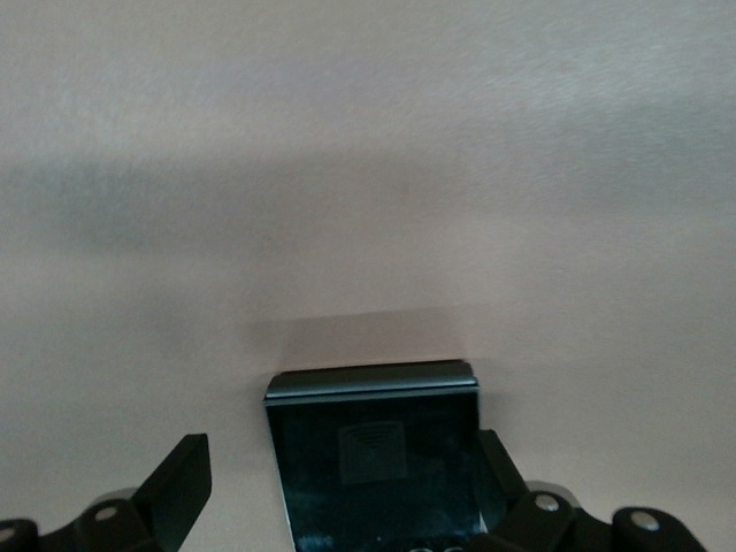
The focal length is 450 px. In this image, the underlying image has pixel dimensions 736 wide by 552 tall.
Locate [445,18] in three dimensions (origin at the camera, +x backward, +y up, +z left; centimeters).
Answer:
(-12.7, 7.5, -2.2)

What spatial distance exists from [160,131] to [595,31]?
133mm

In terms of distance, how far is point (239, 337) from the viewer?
15.7cm

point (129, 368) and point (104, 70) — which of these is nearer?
point (104, 70)

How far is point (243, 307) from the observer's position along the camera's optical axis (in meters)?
0.154

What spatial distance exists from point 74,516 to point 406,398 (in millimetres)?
151

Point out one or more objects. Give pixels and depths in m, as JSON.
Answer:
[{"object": "black phone", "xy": [374, 461], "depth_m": 0.152}]

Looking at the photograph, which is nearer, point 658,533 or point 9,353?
point 658,533

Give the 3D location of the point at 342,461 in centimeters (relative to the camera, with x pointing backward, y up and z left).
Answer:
(-15.1, -6.3, 1.0)

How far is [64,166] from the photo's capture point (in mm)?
142

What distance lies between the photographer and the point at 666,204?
0.457 feet

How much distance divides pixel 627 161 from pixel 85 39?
168mm

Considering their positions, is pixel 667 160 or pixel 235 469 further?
pixel 235 469

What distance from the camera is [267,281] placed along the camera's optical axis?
0.151 meters

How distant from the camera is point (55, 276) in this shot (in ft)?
0.501

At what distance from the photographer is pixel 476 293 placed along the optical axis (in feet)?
0.491

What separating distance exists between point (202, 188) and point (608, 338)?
0.145 m

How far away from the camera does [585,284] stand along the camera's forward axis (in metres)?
0.148
